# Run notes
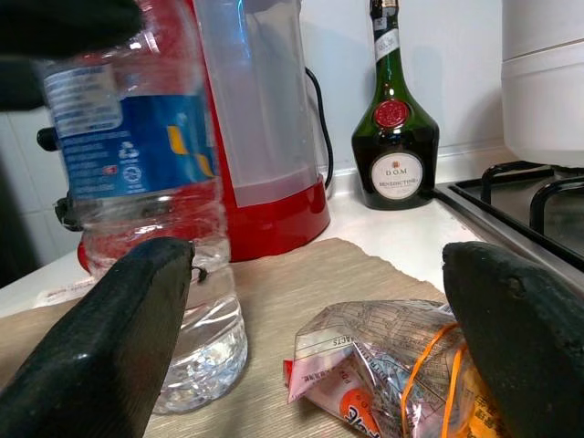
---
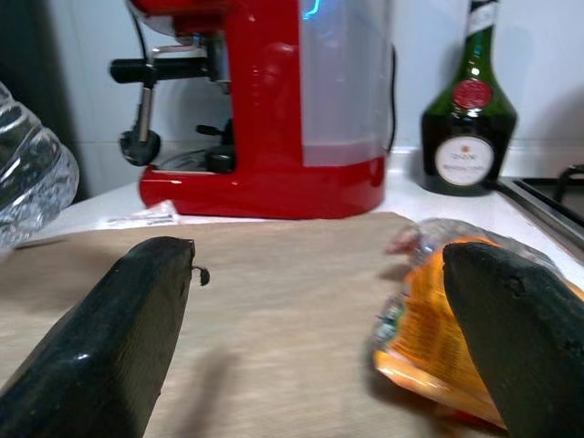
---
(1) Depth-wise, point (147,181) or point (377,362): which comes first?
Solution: point (377,362)
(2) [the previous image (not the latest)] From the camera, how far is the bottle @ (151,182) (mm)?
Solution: ~134 millimeters
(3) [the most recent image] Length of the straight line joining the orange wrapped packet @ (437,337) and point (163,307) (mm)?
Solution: ~97 millimeters
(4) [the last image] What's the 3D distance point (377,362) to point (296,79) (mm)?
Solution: ~250 millimeters
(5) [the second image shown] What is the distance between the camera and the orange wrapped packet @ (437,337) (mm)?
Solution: ~130 millimeters
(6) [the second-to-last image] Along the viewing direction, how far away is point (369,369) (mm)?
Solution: ~118 millimeters
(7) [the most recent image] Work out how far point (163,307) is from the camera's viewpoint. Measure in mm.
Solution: ~78 millimeters
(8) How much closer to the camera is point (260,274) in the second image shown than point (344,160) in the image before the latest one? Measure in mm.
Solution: 276 millimeters
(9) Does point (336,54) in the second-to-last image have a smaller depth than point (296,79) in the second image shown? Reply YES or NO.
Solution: NO
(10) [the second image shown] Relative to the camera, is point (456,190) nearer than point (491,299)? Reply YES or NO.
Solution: NO
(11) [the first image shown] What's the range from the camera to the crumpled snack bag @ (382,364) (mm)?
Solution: ~115 millimeters
